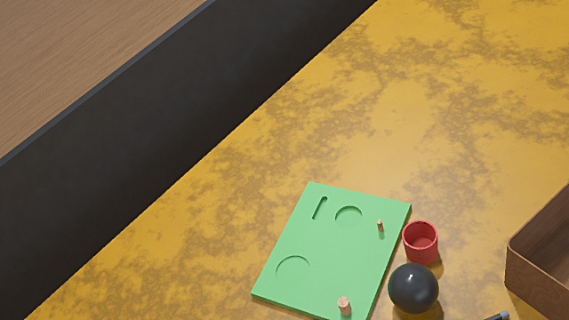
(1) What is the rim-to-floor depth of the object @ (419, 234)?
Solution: 40 millimetres
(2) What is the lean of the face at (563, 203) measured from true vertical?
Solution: 0°
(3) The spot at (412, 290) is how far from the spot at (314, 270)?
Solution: 162 millimetres
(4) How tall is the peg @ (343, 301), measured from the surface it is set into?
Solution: 25 millimetres
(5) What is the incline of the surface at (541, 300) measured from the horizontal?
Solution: 90°
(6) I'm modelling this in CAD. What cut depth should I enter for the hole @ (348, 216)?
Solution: 7 millimetres
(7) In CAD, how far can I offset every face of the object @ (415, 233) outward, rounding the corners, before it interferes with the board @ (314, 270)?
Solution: 13 millimetres
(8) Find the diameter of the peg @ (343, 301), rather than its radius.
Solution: 16 millimetres
